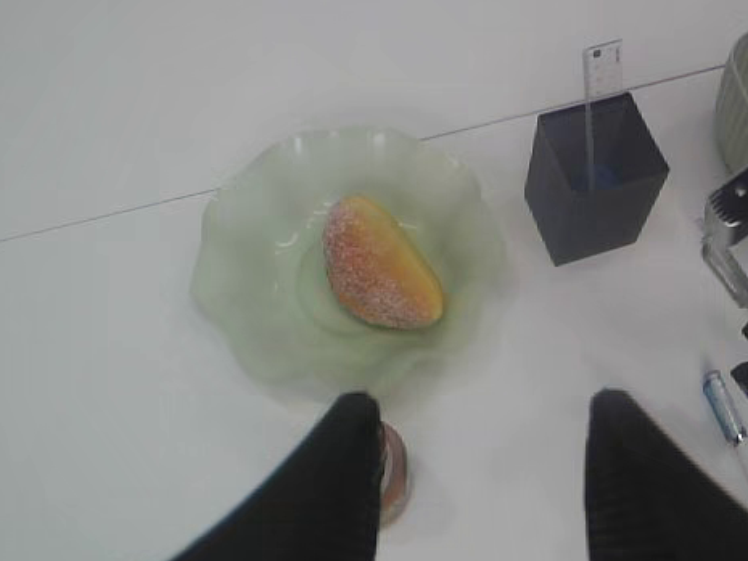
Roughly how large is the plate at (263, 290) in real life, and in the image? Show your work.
Actual span ≈ 21.5 cm
Edge pixels: (201, 241), (498, 273)
Span in the image = √((498 − 201)² + (273 − 241)²) = 299 px
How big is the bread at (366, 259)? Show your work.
Actual span ≈ 10.6 cm
Edge pixels: (330, 209), (415, 327)
Span in the image = √((415 − 330)² + (327 − 209)²) = 145 px
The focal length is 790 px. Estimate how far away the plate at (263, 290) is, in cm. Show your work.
Depth = focal length × actual span ÷ span in the image = 790 × 21.5 ÷ 299 = 56.8 cm
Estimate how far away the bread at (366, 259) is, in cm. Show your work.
Depth = focal length × actual span ÷ span in the image = 790 × 10.6 ÷ 145 = 57.8 cm
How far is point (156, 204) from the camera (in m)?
0.644
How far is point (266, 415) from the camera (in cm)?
56.5
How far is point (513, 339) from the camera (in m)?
0.597
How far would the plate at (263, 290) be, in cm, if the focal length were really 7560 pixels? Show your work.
Depth = focal length × actual span ÷ span in the image = 7560 × 21.5 ÷ 299 = 543.6 cm
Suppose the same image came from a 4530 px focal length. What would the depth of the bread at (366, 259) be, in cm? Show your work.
Depth = focal length × actual span ÷ span in the image = 4530 × 10.6 ÷ 145 = 331.2 cm
